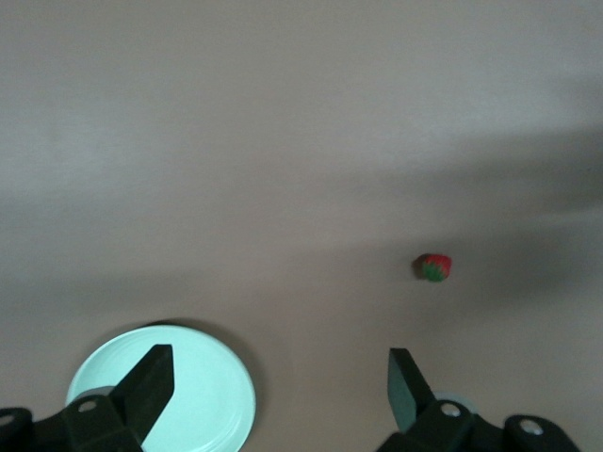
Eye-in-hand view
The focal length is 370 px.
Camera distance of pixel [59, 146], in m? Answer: 0.367 m
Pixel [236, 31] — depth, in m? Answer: 0.370 m
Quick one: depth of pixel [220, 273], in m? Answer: 0.409 m
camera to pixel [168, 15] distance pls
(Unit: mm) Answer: 360 mm
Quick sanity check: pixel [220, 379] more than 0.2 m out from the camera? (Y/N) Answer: Y
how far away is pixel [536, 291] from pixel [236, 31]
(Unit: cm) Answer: 47.0 cm
